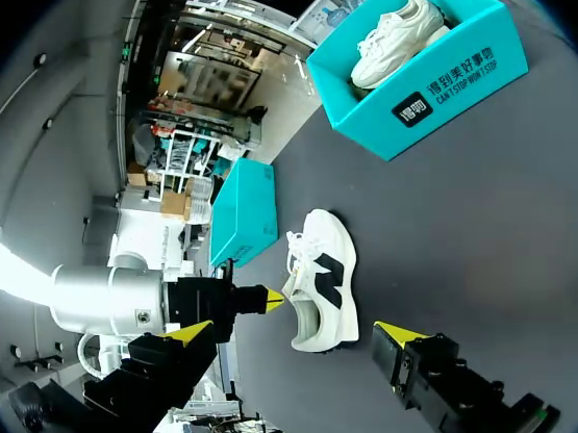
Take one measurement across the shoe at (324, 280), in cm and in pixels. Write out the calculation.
True span: about 12.3 cm
Edge pixels: (286, 282), (351, 279)
Span in the image = sqrt((351 - 286)^2 + (282 - 279)^2) = 65 px
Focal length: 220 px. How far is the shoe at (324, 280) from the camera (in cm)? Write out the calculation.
Distance = focal length * true span / span in the image = 220 * 12.3 / 65 = 41.6 cm
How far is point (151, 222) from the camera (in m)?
4.155
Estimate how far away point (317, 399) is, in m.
0.446
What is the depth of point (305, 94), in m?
2.201
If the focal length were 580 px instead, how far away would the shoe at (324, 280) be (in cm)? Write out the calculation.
Distance = focal length * true span / span in the image = 580 * 12.3 / 65 = 109.8 cm
